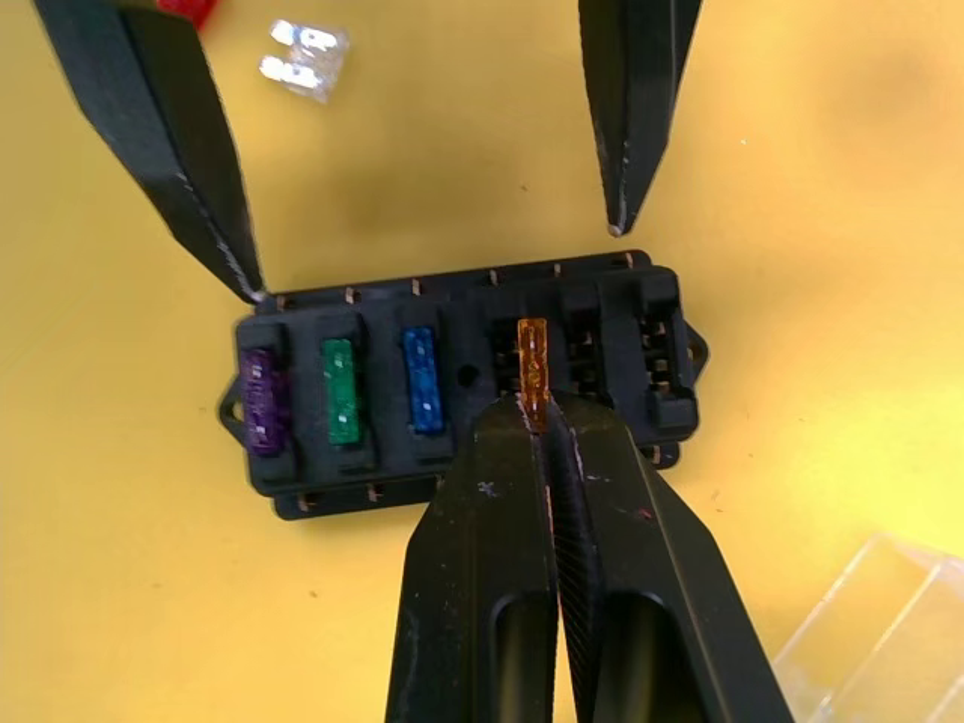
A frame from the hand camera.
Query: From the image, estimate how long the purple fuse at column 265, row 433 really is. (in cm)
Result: 2.1 centimeters.
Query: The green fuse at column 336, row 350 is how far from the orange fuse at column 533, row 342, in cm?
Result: 4.0 centimeters.
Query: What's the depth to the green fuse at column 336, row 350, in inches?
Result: 4.6 inches.
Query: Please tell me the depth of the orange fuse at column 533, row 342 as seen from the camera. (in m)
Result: 0.108 meters.
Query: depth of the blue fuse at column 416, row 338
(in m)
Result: 0.118 meters.
